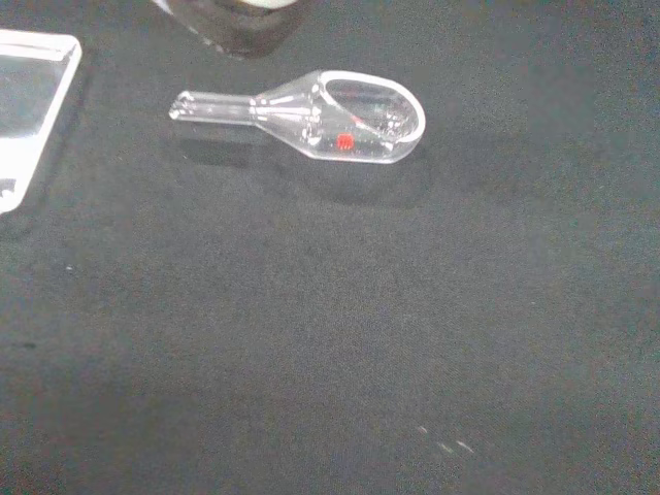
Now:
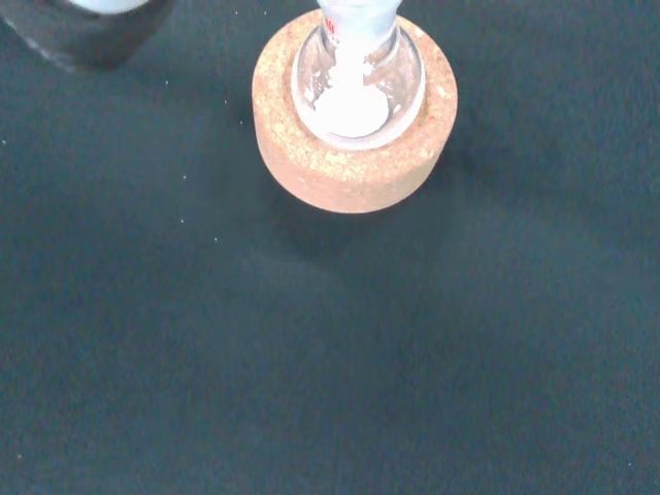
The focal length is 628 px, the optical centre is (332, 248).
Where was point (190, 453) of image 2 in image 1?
out of view
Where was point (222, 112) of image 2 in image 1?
out of view
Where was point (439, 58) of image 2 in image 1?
out of view
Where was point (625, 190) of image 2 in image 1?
out of view
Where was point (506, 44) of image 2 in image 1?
[71, 442]
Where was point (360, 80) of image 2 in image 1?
out of view
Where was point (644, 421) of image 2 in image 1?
out of view
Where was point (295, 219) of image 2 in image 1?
out of view
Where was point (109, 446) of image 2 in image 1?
out of view
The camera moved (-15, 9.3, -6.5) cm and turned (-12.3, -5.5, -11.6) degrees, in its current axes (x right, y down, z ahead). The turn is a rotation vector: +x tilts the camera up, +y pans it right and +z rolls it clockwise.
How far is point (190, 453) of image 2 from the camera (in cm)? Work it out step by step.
Match in image 1: out of view, so can't triangulate
Estimated depth ~ 22.0 cm
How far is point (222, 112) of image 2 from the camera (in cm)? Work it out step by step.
Match in image 1: out of view, so can't triangulate
Estimated depth ~ 26.6 cm
